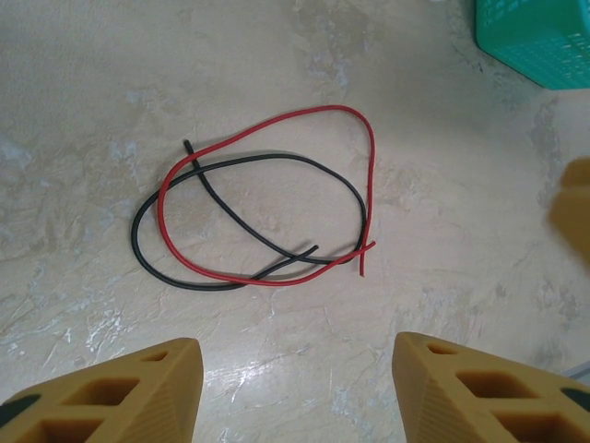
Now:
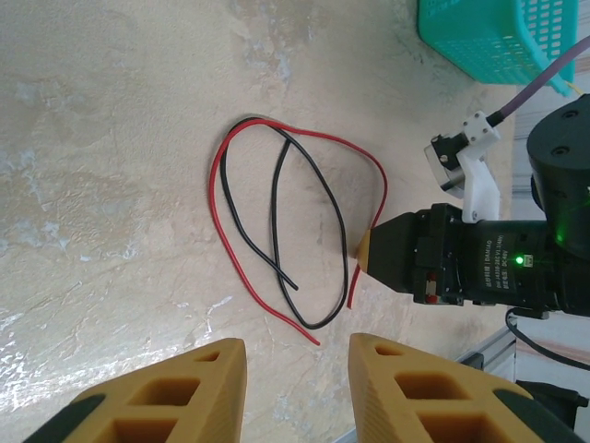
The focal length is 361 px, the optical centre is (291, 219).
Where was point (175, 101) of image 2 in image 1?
[246, 105]
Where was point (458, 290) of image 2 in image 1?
moved
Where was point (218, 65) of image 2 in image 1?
[283, 75]
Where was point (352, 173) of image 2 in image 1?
[410, 176]
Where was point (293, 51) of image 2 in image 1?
[350, 62]
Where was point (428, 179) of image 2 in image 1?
[492, 186]
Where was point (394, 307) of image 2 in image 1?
[459, 316]
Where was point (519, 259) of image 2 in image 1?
moved
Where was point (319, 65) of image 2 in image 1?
[375, 74]
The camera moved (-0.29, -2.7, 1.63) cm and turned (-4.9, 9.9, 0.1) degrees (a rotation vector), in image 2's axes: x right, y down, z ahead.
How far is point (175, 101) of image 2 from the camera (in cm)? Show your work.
In image 1: (246, 105)
Lens distortion: small
Without the rotation = (246, 105) rotated by (4.9, -9.9, -0.1) degrees = (178, 65)
Disparity in y = 65 - 101 = -36 px
Pixels from centre = 65 - 219 = -154 px
Depth = (focal length * move down - pixels from centre * move ahead) / disparity = (361 * (-2.7) - (-154) * 1.63) / (-36) = (-974.7 - (-251.02)) / (-36) = -723.68 / (-36) = 20.1 cm
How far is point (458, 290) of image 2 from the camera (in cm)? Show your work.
In image 1: it moved, so can't triangulate
Depth: about 24.1 cm
